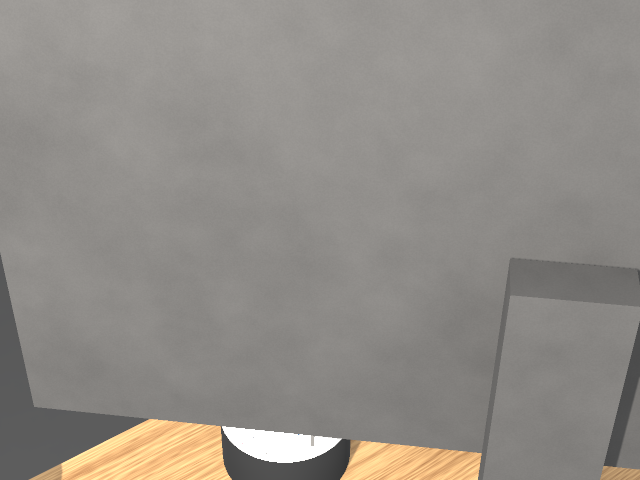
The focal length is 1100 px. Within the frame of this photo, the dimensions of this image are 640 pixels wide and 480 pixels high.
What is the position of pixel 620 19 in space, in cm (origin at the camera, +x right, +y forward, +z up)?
(11.2, 41.0, 8.2)

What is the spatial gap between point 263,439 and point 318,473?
0.051m

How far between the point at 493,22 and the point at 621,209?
0.103 metres

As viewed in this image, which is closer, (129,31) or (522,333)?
(129,31)

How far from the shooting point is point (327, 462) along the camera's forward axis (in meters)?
0.716

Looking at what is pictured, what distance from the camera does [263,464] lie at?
2.312ft

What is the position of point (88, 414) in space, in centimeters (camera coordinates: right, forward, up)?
(-33.8, 160.2, -25.5)

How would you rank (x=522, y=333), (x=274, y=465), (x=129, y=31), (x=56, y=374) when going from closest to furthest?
1. (x=129, y=31)
2. (x=522, y=333)
3. (x=56, y=374)
4. (x=274, y=465)

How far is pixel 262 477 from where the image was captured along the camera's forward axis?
713 millimetres

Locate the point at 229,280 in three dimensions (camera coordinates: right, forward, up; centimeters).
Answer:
(-4.2, 51.4, -1.9)

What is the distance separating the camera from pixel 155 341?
545 mm

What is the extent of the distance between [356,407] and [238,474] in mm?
199

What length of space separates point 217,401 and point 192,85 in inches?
7.32

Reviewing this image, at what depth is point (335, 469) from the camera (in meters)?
0.728

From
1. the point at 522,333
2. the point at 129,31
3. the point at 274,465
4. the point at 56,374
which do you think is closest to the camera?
the point at 129,31

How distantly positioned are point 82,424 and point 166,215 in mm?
1159

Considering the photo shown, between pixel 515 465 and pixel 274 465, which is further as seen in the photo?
pixel 274 465

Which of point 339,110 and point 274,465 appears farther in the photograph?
point 274,465

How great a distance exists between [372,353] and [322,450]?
0.193 meters

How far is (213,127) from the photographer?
463 millimetres

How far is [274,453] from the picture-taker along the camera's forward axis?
0.696 metres

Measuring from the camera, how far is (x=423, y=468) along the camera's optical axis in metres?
0.749

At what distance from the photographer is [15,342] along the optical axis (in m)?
1.721
